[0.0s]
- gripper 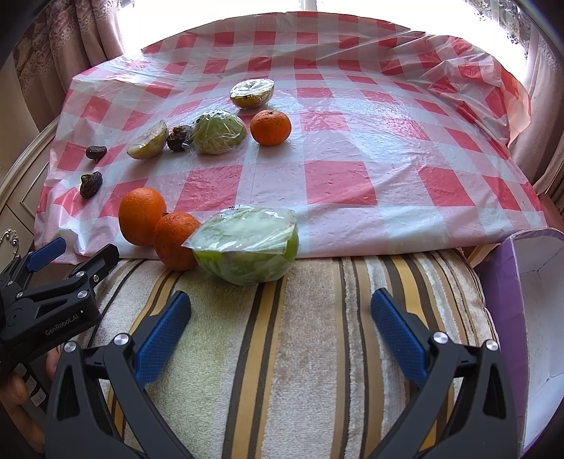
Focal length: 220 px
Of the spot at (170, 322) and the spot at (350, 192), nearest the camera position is the spot at (170, 322).
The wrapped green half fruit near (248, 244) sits ten centimetres from the camera.
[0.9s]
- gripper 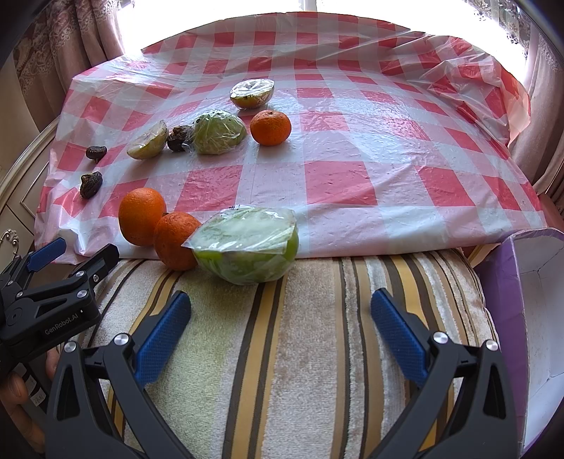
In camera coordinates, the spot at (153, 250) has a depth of fifteen centimetres.
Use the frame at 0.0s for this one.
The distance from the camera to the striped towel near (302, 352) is nine centimetres.
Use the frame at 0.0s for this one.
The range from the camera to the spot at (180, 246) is twelve centimetres.
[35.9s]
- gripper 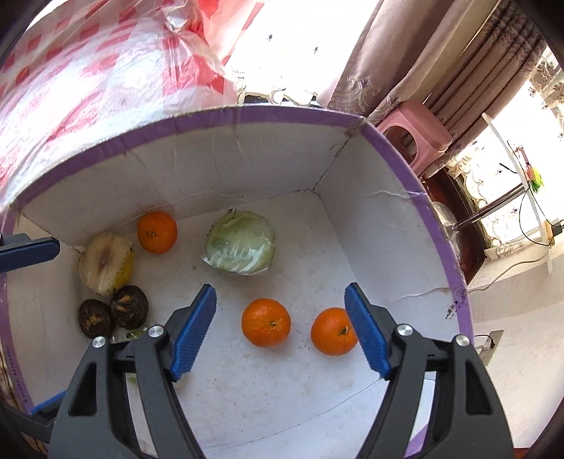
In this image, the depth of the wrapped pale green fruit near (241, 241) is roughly sixteen centimetres.
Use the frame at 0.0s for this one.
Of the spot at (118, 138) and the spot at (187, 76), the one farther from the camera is the spot at (187, 76).
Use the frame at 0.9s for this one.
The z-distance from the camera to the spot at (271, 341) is nine centimetres.
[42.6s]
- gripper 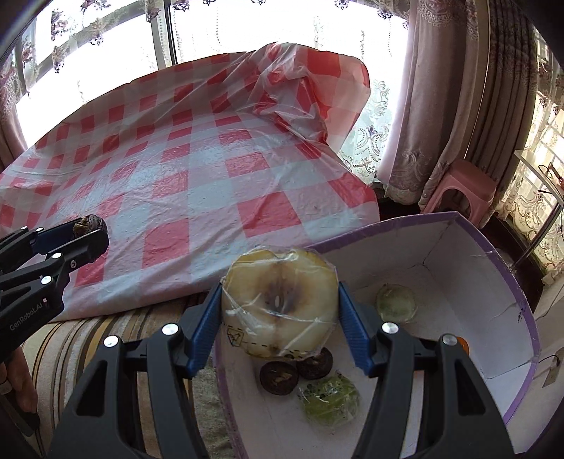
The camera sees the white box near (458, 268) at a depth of twenty-three centimetres.
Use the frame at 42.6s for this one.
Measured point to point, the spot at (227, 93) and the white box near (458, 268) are sixty-two centimetres apart.
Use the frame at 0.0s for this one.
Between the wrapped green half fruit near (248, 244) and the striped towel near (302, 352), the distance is six centimetres.
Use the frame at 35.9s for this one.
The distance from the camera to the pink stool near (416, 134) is seventy centimetres.
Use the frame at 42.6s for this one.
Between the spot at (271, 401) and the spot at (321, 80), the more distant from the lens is the spot at (321, 80).
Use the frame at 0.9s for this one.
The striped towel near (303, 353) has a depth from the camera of nine centimetres.
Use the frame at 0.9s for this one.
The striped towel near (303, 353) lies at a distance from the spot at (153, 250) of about thirteen centimetres.
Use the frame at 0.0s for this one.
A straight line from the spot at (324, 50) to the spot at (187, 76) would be thirty-five centimetres long.
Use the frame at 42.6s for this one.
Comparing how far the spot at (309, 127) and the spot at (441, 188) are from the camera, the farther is the spot at (441, 188).
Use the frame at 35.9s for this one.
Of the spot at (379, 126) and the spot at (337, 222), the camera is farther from the spot at (379, 126).
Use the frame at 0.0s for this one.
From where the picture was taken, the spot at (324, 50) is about forty centimetres away.
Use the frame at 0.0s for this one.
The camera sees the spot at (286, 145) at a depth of twenty-one centimetres.
